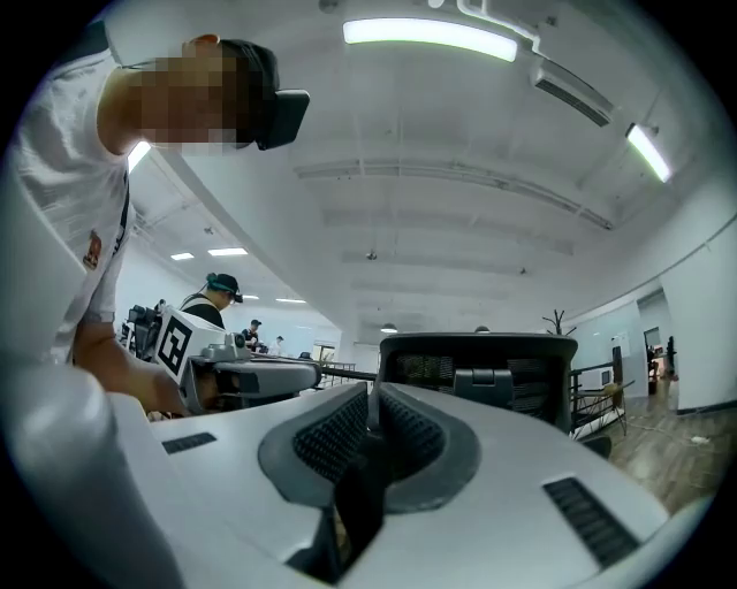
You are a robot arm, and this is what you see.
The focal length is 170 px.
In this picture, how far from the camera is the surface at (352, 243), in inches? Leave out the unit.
161.7
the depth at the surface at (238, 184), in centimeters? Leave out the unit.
135.3
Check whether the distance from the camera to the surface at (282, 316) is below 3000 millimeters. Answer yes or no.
no
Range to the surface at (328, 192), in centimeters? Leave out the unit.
276.3
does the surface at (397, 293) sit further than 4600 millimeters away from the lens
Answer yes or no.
yes
